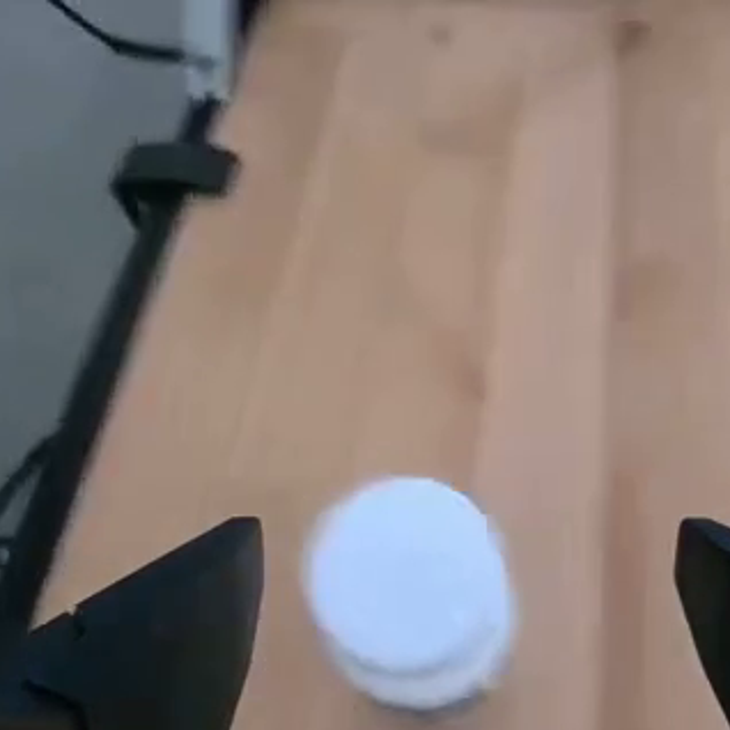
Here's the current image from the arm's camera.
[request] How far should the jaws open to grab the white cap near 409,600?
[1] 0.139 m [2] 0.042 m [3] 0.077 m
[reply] 2
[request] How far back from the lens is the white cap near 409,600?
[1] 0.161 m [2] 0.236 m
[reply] 1
